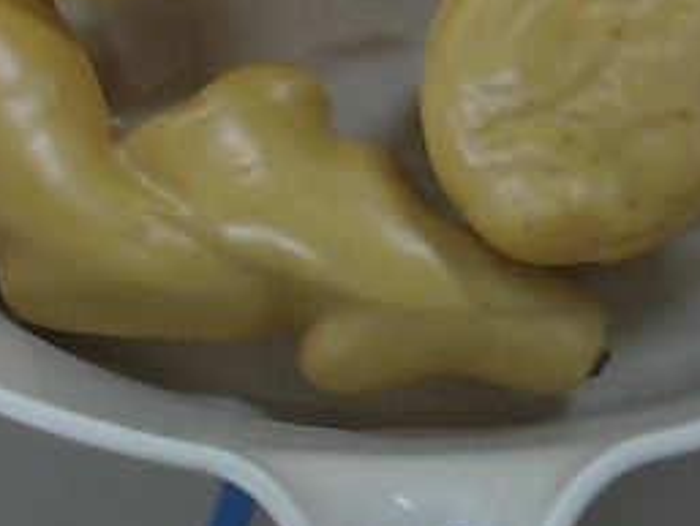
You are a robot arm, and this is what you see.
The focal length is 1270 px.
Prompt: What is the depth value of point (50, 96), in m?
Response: around 0.194 meters

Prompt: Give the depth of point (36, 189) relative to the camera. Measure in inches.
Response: around 7.4 inches

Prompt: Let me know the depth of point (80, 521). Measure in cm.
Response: around 30.5 centimeters

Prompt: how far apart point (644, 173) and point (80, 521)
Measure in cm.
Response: around 18.8 centimeters

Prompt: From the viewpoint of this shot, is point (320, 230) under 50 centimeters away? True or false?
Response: true

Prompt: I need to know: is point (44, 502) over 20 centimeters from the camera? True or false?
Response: true

